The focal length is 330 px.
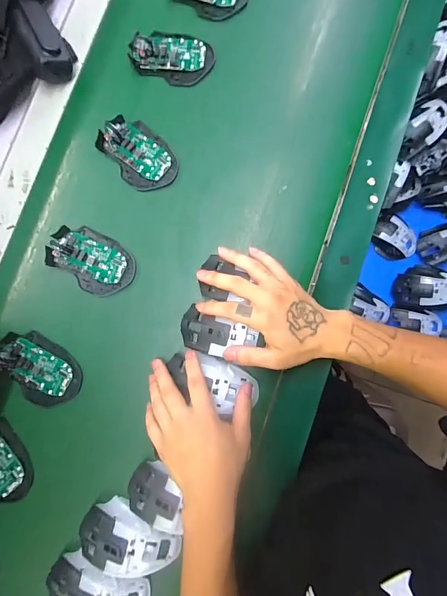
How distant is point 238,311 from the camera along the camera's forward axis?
357mm

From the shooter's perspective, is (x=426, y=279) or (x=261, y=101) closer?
(x=261, y=101)

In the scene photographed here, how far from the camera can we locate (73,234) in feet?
1.382

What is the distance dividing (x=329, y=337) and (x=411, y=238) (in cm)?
40.3

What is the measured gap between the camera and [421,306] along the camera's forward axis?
23.47 inches

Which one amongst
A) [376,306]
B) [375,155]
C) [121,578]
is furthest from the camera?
[376,306]

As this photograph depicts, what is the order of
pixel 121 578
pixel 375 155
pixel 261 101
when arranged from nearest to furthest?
pixel 121 578
pixel 375 155
pixel 261 101

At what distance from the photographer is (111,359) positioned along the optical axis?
0.523 metres

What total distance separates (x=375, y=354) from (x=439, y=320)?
382 millimetres

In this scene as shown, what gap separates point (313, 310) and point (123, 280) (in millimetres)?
241

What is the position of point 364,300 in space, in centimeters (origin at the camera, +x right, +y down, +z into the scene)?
(25.6, 0.5, 59.0)

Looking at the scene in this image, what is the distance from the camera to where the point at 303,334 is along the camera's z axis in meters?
0.351

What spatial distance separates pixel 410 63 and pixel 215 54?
261 millimetres

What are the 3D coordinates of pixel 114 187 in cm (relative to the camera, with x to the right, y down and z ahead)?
(-15.8, -16.0, 47.2)

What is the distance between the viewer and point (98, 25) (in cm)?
47.2

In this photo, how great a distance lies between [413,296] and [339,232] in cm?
27.8

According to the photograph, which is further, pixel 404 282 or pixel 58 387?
pixel 404 282

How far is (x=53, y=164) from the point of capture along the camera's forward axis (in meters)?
0.451

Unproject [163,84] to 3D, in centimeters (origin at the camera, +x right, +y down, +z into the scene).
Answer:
(-8.3, -29.5, 45.0)

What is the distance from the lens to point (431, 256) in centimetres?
62.4

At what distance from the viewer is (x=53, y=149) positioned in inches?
17.78

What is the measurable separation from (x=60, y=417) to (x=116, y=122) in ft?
1.332

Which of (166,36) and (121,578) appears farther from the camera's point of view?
(166,36)
